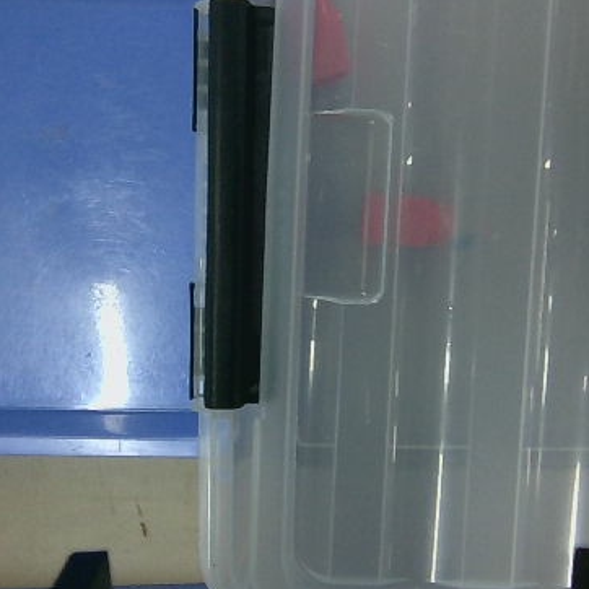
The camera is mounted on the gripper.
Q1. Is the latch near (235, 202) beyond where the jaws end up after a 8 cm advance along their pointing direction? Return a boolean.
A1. True

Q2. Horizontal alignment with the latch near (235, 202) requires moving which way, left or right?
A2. left

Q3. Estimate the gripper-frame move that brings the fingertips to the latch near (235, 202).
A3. Left: 3.5 cm; up: 7.6 cm; forward: 17.7 cm

